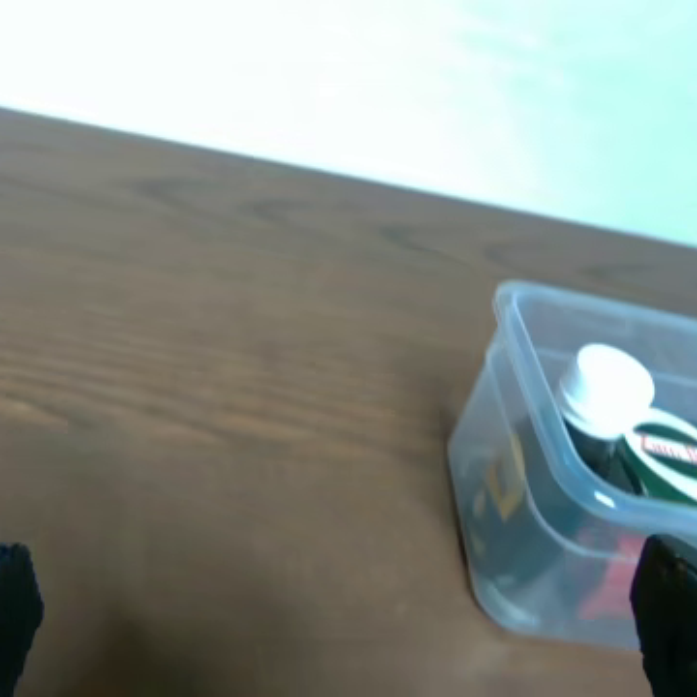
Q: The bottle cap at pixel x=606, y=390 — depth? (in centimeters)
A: Approx. 22.1 centimeters.
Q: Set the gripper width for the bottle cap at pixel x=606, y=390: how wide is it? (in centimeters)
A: Approx. 3.0 centimeters.
